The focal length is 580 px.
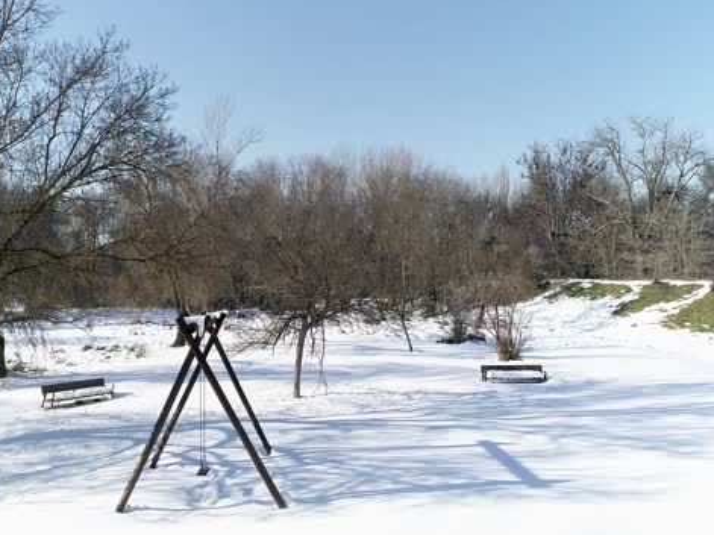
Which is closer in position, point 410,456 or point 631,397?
point 410,456

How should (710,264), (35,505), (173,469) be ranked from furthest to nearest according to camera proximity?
(710,264) → (173,469) → (35,505)

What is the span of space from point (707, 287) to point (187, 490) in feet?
91.4

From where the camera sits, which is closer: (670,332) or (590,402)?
(590,402)

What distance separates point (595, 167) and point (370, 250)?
33583 mm

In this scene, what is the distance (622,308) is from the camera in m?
30.4

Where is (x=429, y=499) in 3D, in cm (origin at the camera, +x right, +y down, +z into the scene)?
(77, 248, 626)

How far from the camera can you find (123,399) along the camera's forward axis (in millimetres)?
13295

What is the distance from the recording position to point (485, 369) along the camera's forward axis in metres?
15.0

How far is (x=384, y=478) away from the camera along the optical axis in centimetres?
700

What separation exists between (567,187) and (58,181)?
1718 inches

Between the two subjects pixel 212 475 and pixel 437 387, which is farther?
pixel 437 387

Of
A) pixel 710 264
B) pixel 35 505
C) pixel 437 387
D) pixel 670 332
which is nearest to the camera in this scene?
pixel 35 505

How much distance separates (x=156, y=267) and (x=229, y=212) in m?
8.24

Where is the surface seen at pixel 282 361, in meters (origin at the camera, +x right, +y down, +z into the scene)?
(-2.49, 3.13, 19.31)

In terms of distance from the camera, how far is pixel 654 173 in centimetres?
4423

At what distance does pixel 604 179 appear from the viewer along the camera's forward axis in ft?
160

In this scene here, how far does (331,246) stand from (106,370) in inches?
361

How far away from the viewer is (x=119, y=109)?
10.5m

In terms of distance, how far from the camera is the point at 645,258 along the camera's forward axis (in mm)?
39342

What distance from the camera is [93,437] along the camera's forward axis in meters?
9.88

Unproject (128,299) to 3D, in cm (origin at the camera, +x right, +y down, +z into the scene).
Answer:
(-543, 75, 1353)

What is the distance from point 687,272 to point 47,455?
37677 mm
